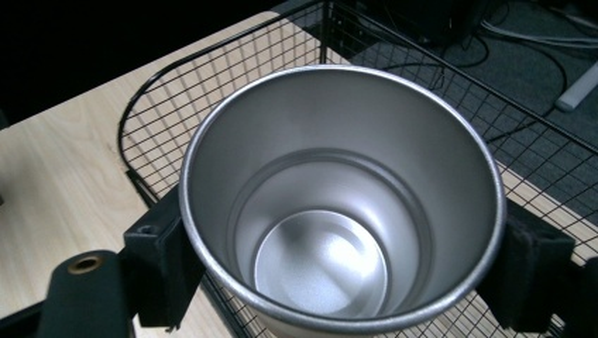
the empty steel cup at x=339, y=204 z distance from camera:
12.8 centimetres.
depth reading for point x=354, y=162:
11.2 centimetres.
